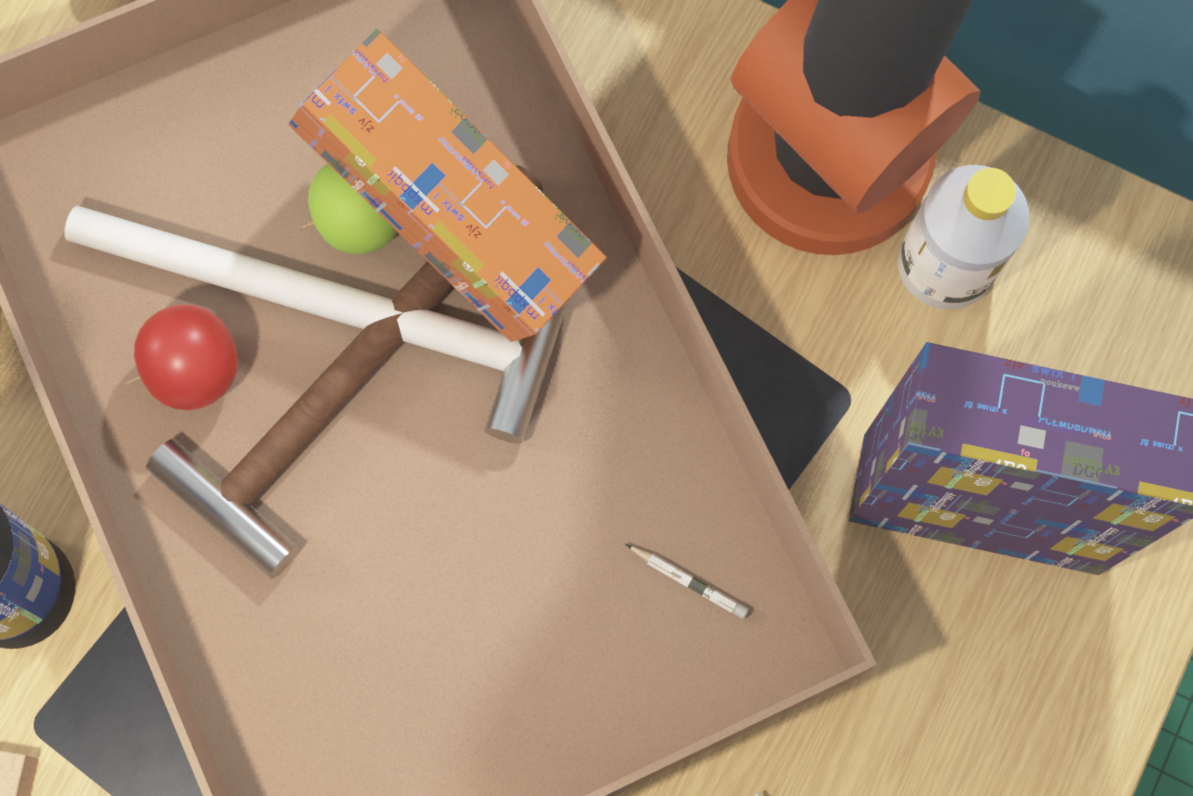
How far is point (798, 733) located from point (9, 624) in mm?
496

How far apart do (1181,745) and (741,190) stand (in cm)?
106.6

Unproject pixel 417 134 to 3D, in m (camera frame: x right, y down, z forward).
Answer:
(-0.111, -0.162, 1.172)

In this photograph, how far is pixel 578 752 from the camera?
1212 mm

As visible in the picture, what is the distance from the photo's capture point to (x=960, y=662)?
123.7cm

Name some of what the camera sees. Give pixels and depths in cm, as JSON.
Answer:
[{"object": "pencil", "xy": [692, 583], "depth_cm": 123.5}, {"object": "hammer", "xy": [337, 307], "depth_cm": 126.0}]

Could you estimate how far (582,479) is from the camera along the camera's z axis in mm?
1258

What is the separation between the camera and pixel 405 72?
1172 millimetres

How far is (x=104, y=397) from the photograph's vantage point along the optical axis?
1264mm

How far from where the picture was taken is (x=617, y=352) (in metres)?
1.282

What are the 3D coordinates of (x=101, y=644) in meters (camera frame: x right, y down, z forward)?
(-0.319, 0.159, 1.225)

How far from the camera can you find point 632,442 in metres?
1.266

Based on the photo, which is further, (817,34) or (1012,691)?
(1012,691)

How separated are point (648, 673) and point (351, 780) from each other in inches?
7.89

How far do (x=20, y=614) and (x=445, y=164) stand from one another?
1.235 feet

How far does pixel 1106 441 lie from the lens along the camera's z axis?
1.053 meters

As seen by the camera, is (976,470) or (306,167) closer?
(976,470)
